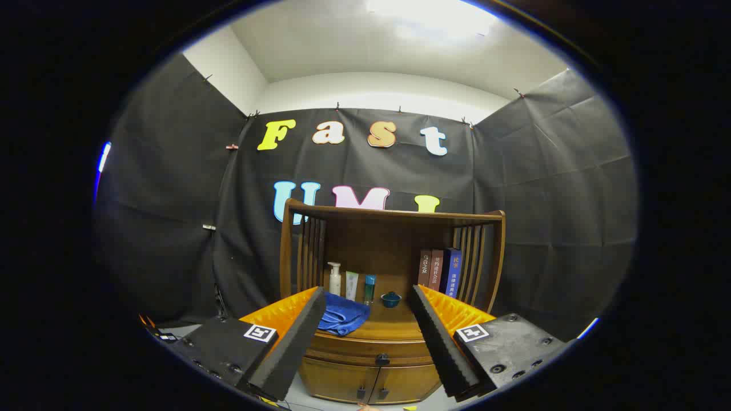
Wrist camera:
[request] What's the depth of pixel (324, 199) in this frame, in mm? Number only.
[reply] 1135
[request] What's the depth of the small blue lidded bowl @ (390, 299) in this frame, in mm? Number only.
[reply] 594
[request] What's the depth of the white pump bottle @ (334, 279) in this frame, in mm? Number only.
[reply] 642
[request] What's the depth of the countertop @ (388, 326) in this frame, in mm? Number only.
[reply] 459
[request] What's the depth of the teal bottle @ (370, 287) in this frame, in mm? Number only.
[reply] 633
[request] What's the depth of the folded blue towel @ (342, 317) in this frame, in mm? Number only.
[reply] 417
